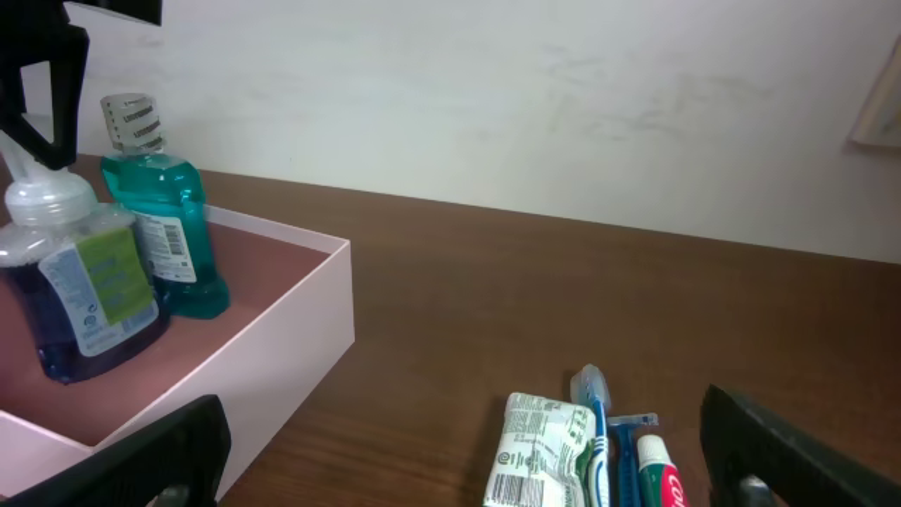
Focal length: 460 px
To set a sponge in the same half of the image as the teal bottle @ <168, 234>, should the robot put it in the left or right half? Left.
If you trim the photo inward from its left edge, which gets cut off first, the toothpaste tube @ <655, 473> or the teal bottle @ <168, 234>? The teal bottle.
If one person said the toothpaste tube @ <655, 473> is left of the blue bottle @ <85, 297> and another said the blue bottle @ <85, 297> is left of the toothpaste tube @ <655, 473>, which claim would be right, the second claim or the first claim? The second claim.
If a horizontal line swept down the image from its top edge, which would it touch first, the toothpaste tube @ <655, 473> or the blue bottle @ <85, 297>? The blue bottle.
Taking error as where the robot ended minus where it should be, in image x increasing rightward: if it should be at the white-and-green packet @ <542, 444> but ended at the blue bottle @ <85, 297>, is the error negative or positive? Negative.
